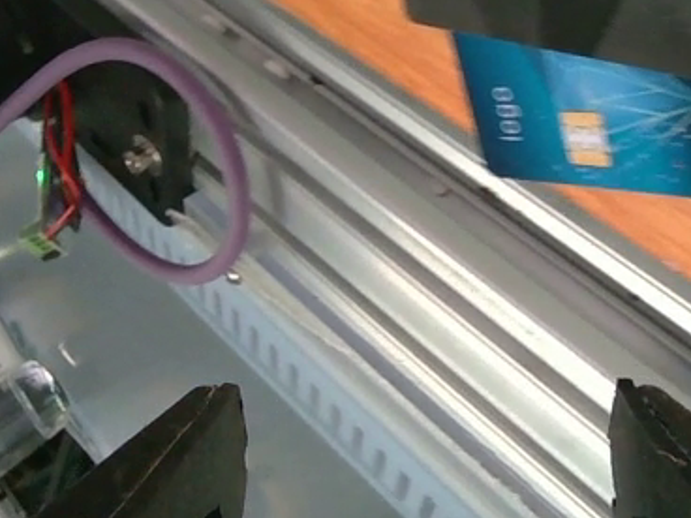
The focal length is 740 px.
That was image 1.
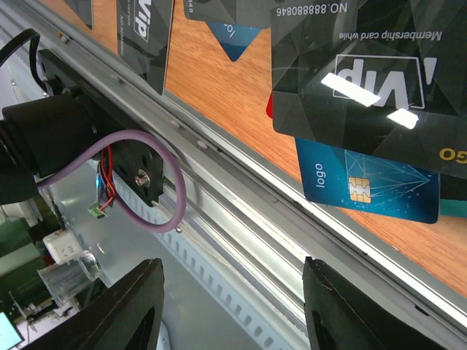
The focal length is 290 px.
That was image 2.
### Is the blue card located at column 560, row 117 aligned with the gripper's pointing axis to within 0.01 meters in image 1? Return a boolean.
false

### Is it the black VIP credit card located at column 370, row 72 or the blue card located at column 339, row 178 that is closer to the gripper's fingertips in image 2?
the blue card

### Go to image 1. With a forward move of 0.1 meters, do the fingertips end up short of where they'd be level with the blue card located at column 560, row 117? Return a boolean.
false

